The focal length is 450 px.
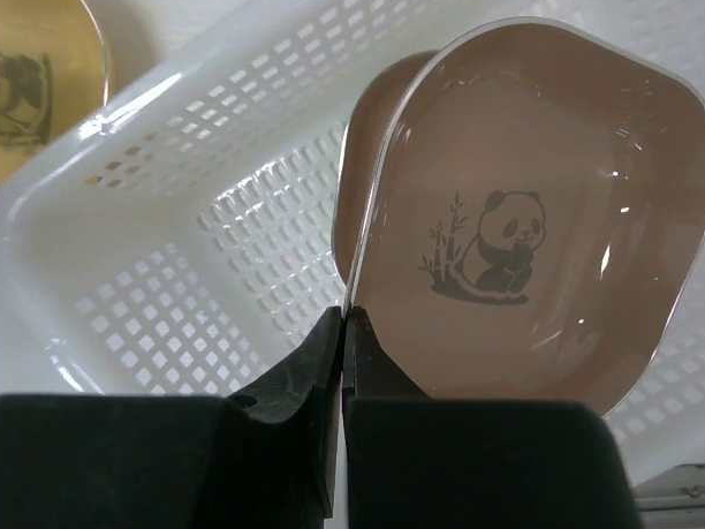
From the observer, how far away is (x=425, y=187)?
0.630 ft

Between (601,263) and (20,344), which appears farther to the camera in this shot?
(20,344)

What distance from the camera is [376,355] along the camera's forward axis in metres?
0.099

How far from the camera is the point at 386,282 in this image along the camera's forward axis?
0.192 m

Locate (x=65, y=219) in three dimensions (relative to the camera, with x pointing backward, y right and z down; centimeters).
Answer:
(-18.7, -11.8, -1.9)

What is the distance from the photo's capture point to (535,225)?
0.205 metres

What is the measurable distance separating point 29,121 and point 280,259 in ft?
0.536

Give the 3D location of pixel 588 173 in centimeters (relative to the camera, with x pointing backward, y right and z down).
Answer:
(-20.6, 10.9, -4.2)

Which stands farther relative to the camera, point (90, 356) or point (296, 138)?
point (296, 138)

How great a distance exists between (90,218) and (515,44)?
19.1 cm

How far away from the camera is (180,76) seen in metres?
0.161

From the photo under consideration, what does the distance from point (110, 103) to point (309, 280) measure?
0.502ft

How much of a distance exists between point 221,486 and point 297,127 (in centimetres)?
24.4

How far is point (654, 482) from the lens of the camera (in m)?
0.354

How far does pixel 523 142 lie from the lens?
7.69 inches

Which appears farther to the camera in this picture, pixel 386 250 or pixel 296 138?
pixel 296 138

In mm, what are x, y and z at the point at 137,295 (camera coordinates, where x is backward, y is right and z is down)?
(-224, -106, 15)

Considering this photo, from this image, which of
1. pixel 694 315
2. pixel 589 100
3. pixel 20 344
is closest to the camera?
pixel 589 100

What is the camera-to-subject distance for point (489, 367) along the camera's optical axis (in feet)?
0.676

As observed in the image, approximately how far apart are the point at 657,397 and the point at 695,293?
76 millimetres

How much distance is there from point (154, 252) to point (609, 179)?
9.16 inches

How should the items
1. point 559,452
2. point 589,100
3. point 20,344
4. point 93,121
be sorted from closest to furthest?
point 559,452 → point 93,121 → point 589,100 → point 20,344

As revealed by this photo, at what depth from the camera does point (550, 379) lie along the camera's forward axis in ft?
0.697
